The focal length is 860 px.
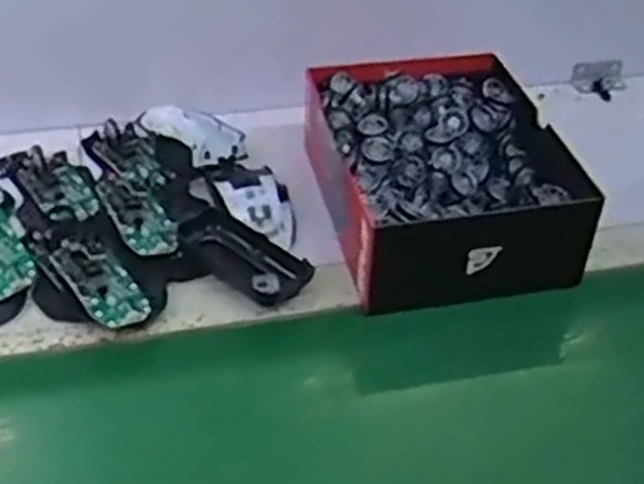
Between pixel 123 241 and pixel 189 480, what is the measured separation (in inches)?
7.86

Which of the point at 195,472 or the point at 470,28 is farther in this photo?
the point at 470,28

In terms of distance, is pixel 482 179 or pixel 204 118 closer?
pixel 482 179

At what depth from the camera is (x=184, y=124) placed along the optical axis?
82.7 cm

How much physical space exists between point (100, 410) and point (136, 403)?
2.4cm

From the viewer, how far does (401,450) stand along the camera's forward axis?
64.2 centimetres

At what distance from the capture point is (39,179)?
0.768m

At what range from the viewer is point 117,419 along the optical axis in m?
0.592

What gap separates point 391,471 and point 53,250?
310 mm

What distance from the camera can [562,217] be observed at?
636mm

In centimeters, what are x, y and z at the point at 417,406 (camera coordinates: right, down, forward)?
(7.2, 12.3, 64.5)

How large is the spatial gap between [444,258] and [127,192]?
26.9cm

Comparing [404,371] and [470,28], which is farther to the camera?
[470,28]

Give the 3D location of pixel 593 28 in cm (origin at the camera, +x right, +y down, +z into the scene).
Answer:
(31.3, -24.6, 98.8)

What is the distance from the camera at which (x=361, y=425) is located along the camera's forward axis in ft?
2.090

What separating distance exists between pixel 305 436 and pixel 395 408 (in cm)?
7.0

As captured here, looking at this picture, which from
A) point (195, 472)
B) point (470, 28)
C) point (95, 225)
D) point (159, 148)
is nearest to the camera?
point (195, 472)

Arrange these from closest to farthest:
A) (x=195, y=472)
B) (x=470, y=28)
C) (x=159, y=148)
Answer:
(x=195, y=472)
(x=159, y=148)
(x=470, y=28)

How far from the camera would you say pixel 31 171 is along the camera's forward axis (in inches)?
30.45

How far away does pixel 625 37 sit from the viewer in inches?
39.83

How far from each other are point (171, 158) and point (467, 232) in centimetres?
29.3

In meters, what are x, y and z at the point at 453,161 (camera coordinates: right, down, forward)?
(0.115, -0.071, 0.756)

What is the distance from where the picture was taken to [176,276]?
2.226 ft
